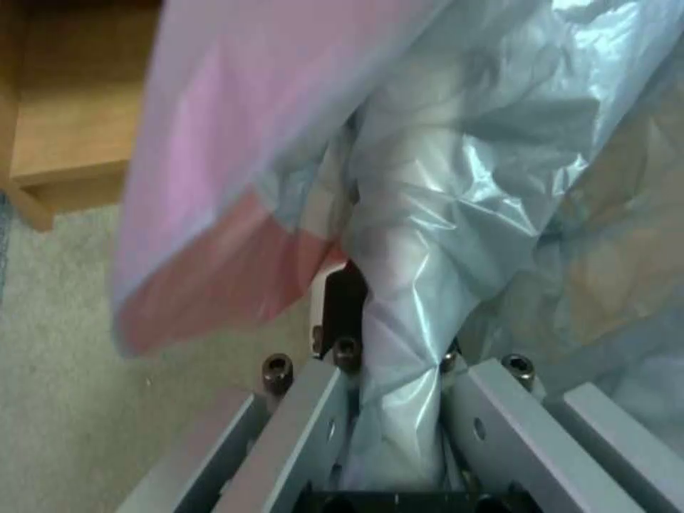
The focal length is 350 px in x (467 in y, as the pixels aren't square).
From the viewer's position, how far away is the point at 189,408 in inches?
13.82

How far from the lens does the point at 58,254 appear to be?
397 mm

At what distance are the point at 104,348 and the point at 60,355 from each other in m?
0.04

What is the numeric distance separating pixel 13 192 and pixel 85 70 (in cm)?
13.2

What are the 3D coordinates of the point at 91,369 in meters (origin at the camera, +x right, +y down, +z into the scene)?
(-0.259, 0.086, 0.356)

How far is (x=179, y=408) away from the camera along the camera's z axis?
1.149 feet

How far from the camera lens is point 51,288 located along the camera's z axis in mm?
383

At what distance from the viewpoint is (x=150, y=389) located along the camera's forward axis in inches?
13.95

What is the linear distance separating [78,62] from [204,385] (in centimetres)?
33.2

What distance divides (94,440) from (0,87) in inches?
11.33

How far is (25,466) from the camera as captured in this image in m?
0.32

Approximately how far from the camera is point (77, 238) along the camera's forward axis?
0.41 metres

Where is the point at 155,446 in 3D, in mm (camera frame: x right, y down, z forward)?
(-181, 137, 335)

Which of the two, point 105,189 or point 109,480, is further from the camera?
point 105,189

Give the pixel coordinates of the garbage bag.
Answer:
(399, 235)

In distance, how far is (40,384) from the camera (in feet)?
1.13

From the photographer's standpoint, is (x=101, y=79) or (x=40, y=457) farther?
(x=101, y=79)

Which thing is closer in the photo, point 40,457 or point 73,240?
point 40,457
